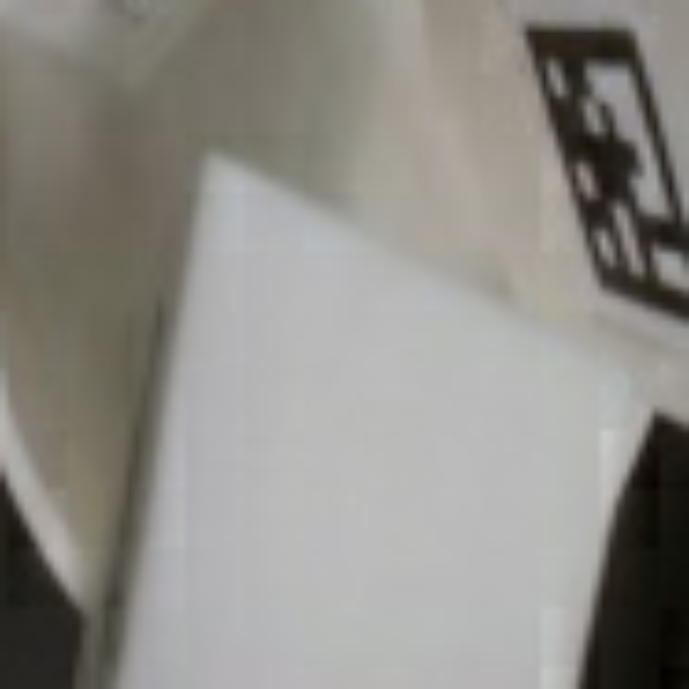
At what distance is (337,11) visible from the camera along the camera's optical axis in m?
0.169

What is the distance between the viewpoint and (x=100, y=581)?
0.152 m

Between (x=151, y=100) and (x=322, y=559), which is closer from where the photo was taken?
(x=322, y=559)

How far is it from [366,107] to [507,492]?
85 mm

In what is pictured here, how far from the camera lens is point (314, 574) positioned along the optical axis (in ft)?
0.294

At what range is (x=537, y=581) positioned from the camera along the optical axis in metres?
0.092

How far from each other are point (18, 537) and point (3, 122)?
0.042m

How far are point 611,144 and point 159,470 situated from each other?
5.7cm

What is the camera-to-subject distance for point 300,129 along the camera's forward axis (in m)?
0.171

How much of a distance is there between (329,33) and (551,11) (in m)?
0.053

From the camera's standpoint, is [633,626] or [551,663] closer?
[551,663]

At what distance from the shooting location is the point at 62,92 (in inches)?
6.45

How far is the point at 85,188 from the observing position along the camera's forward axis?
0.167 meters

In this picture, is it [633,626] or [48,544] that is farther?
[633,626]

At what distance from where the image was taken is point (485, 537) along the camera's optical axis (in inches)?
3.59

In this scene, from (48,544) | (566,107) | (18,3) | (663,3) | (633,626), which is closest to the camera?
(18,3)

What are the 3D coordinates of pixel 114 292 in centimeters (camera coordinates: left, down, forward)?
(3.3, -0.4, 16.9)

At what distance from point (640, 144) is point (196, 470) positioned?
0.053m

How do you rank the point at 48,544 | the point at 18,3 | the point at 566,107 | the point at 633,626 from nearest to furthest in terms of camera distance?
the point at 18,3 → the point at 566,107 → the point at 48,544 → the point at 633,626

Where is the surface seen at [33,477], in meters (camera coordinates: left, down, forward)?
(0.040, 0.010, 0.151)

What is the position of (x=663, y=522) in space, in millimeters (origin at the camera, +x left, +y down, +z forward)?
(-54, 17, 202)

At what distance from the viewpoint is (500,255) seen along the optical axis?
17.2 cm
